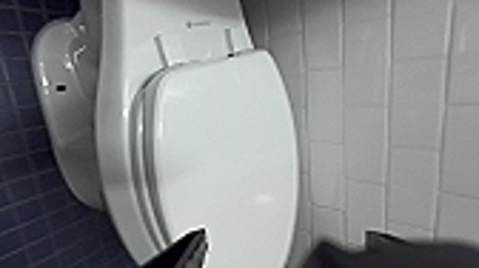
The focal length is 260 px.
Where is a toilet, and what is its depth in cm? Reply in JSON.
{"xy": [161, 92], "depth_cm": 30.6}
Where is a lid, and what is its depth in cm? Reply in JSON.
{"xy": [220, 143], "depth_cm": 38.2}
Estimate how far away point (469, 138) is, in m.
0.415
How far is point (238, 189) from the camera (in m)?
0.409
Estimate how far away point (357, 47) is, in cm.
48.7
